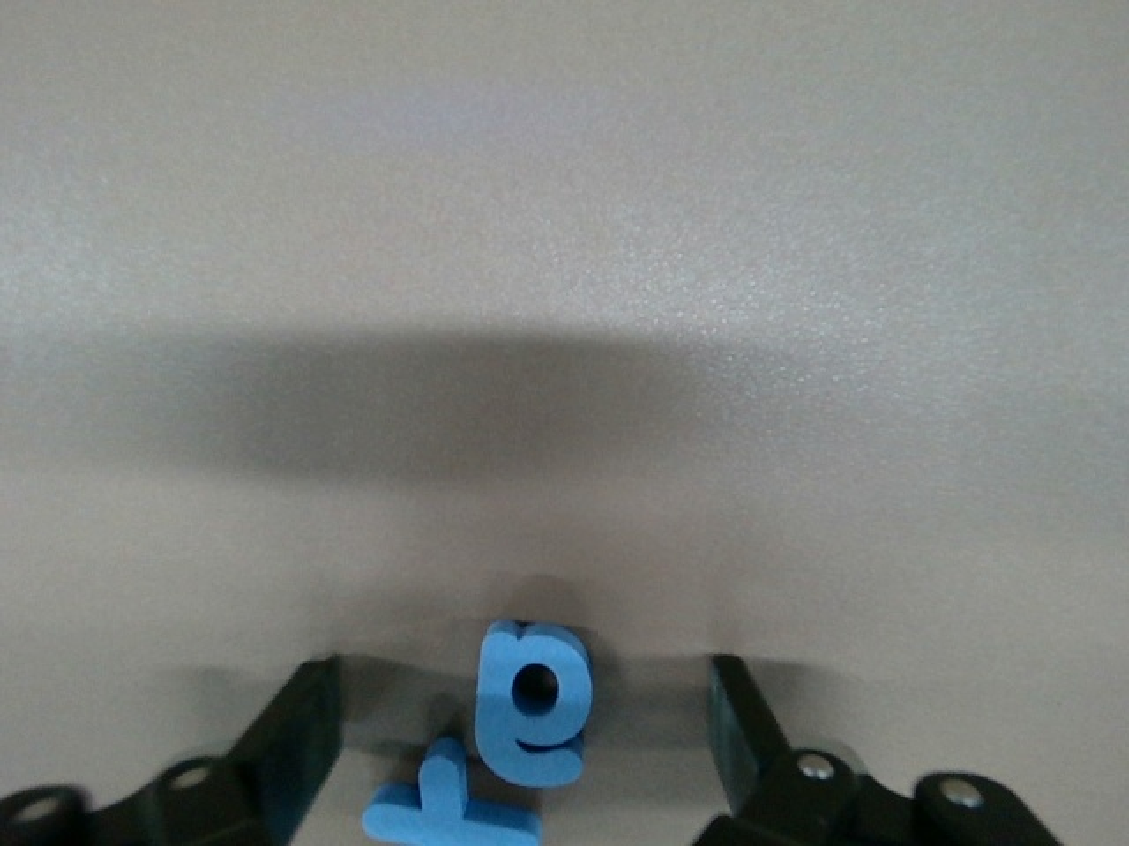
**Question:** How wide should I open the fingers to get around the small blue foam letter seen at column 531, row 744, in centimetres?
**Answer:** Something like 2.3 centimetres.

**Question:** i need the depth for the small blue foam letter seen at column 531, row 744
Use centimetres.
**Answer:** Around 14.3 centimetres.

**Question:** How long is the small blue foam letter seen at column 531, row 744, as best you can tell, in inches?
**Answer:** Around 1.3 inches, longest side.

